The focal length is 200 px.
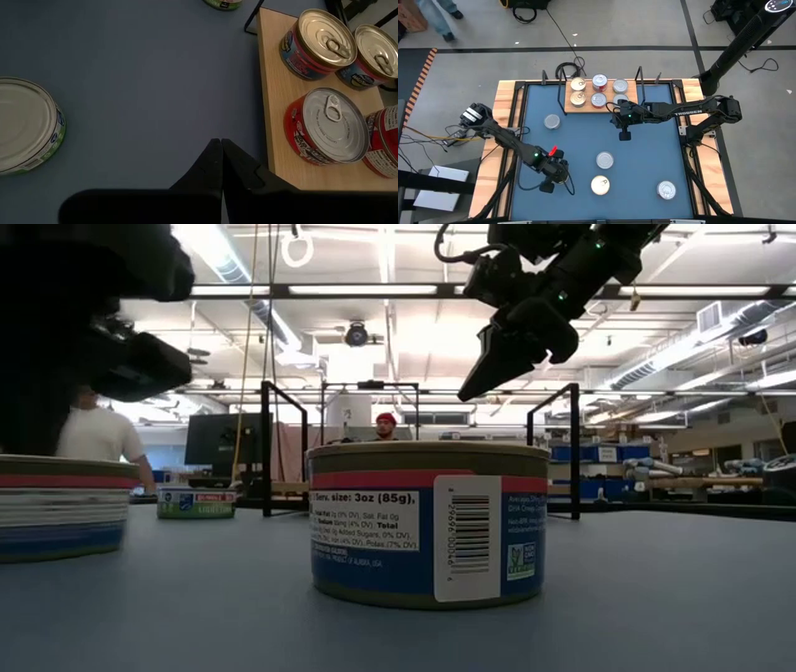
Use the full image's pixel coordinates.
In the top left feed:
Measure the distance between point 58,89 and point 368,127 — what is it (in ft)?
1.18

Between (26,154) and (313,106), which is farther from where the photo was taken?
(313,106)

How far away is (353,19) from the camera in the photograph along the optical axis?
445 mm

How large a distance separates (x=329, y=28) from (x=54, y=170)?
352 mm

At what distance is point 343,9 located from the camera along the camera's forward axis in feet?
1.34

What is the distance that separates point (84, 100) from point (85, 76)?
0.03 metres

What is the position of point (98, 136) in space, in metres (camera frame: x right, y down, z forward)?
(-0.107, 0.027, 0.219)

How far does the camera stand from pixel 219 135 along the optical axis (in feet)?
0.84

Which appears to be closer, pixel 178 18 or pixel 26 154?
pixel 26 154

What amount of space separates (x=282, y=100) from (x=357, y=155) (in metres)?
0.09

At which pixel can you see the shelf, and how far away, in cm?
(276, 119), 23.6 cm

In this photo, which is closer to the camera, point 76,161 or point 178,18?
point 76,161

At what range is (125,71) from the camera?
0.26 m

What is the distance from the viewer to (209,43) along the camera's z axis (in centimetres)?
30.9

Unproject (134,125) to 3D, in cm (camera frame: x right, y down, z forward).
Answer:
(-7.3, 1.6, 23.4)

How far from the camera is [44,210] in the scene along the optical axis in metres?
0.18

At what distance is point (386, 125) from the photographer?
223 mm

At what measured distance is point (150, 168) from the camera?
8.68 inches
